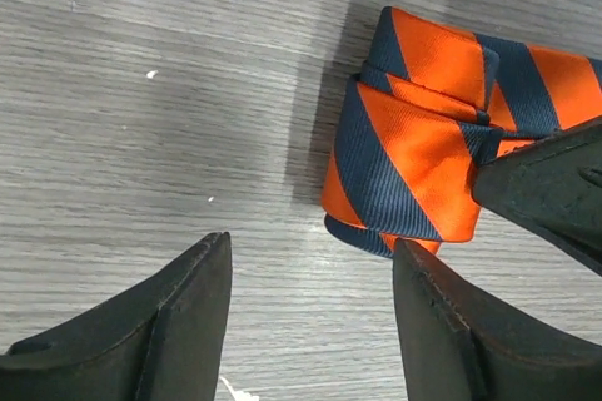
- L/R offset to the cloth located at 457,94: 4.6 cm right
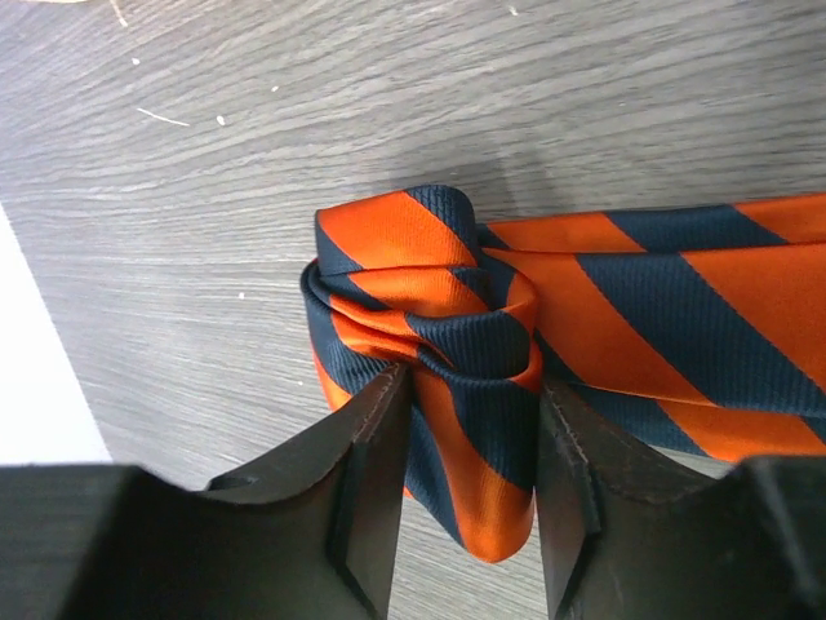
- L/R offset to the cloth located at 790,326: 6.3 cm right
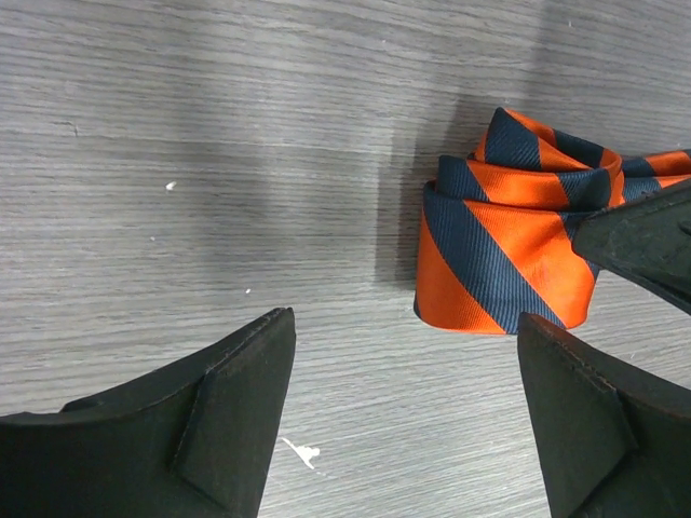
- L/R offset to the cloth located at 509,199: 3.6 cm right
